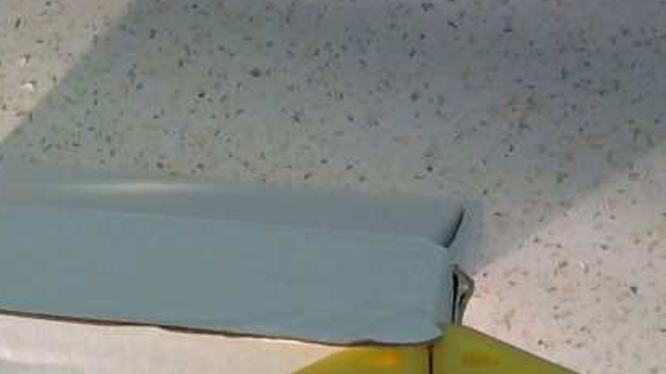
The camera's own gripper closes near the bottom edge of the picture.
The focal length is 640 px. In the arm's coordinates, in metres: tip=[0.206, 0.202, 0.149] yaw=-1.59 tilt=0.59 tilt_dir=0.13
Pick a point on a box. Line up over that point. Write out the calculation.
Box: at (145, 266)
Going straight down, the gripper lands at: (470, 267)
Error right in the image ≈ -0.052 m
Error up in the image ≈ 0.012 m
Image right, in the arm's axes = (cos(yaw), sin(yaw)) = (cos(-1.59), sin(-1.59)) = (-0.019, -1.000)
Image up, in the arm's axes = (-sin(yaw), cos(yaw)) = (1.000, -0.019)
Move = error right × image right + error up × image up = -0.052 × (-0.019, -1.000) + 0.012 × (1.000, -0.019) = (0.013, 0.052) m
New position = tip + move = (0.206, 0.202) + (0.013, 0.052) = (0.219, 0.254) m
Length of the move = √(0.013² + 0.052²) = 0.054 m
Lined up already (within 0.02 m)? 0.054 ≥ 0.02, so no
